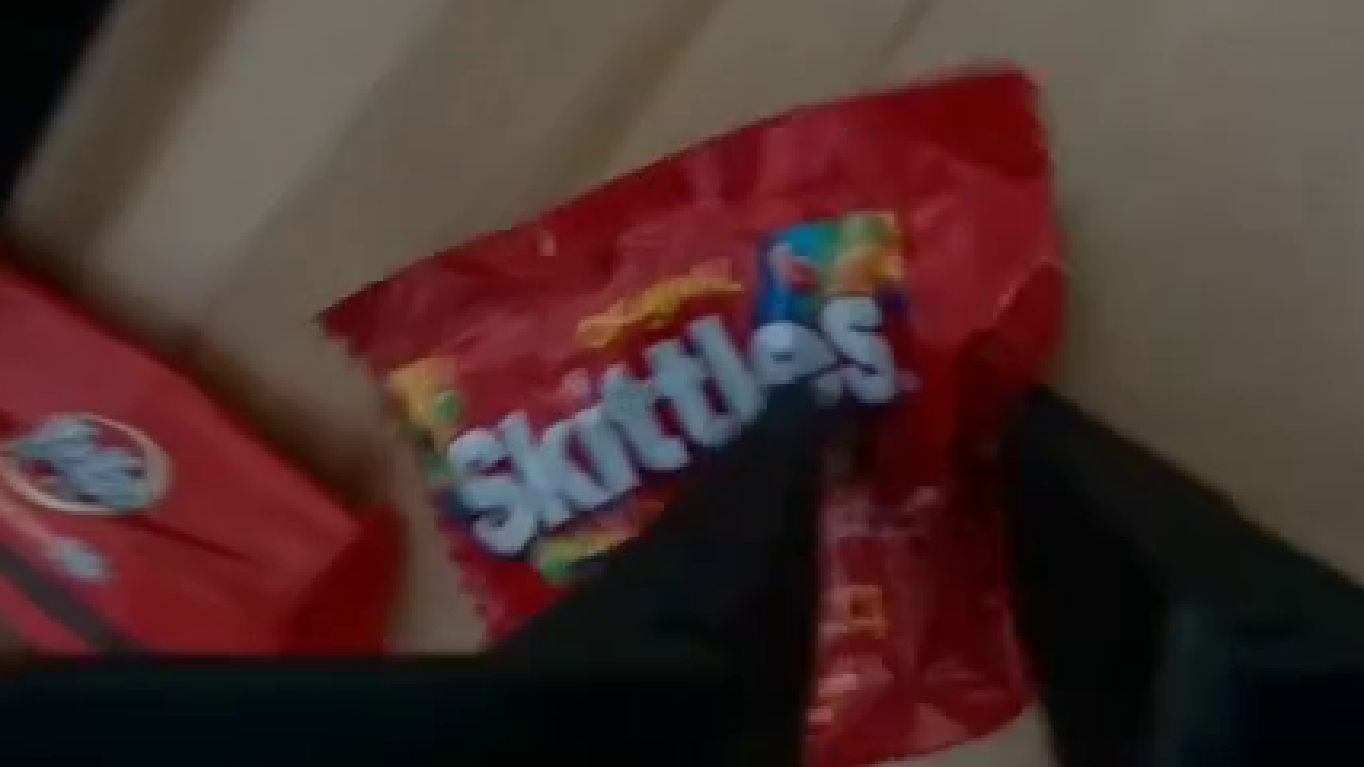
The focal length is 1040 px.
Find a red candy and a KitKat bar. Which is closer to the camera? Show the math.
Red candy: at (825, 257), depth ≈ 9.4 cm
KitKat bar: at (14, 436), depth ≈ 11.9 cm
Compare the depths: 9.4 < 11.9
Closer: red candy
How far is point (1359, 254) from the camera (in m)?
0.091
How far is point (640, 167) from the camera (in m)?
0.109
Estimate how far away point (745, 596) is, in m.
0.063
